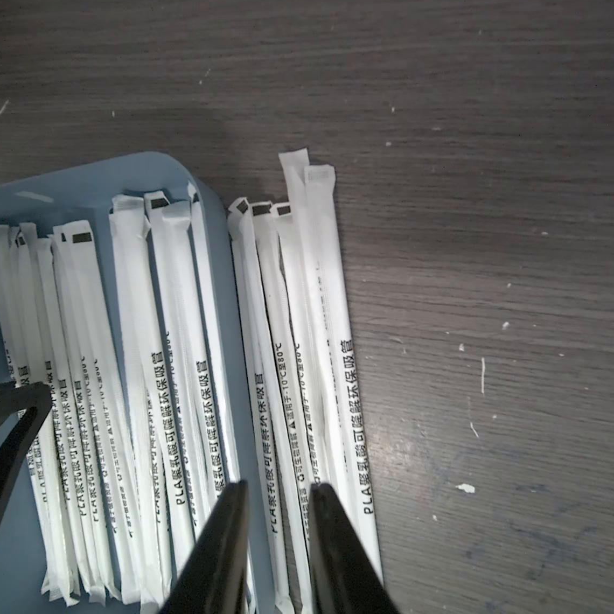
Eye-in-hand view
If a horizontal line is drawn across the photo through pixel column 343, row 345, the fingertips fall below it.
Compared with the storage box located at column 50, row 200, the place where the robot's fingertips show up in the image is lower.
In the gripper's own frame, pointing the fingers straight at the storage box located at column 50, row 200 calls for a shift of 136 mm to the left and 41 mm up.
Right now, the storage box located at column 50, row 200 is 198 mm from the gripper tips.
